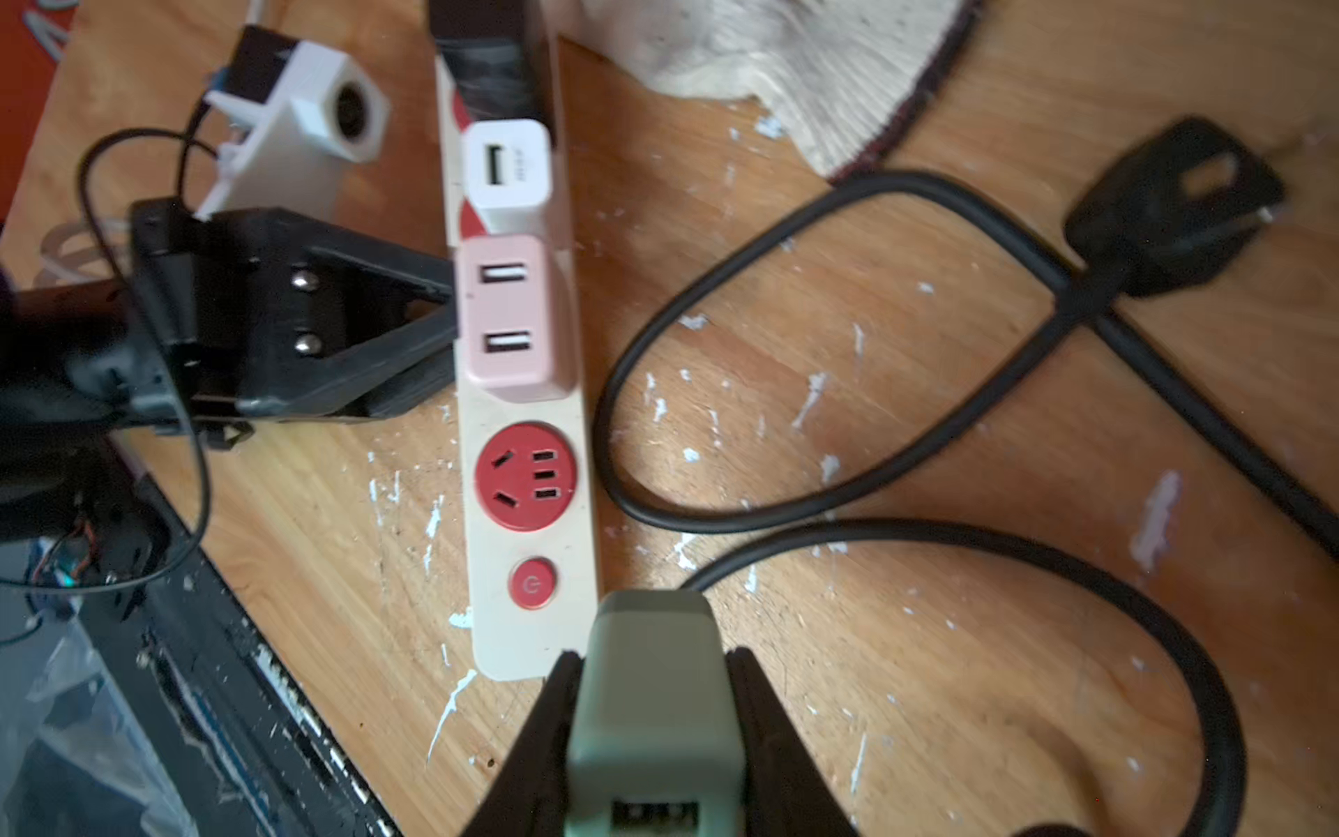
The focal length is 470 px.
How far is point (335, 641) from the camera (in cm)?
24.8
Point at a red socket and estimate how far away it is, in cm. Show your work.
Location: (526, 478)
Edges: (478, 501), (574, 453)
Size in pixels = √((574 − 478)² + (501 − 453)²) = 107 px
True size ≈ 3.8 cm
Depth = focal length × true size / size in pixels = 470 × 3.8 / 107 = 16.7 cm
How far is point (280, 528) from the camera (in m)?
0.267
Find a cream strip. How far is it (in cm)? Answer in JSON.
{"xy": [501, 630], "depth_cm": 17.1}
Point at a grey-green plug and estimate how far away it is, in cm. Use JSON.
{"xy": [651, 695], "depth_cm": 7.2}
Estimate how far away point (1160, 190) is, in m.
0.121
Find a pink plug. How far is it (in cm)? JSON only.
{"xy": [506, 319], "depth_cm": 13.1}
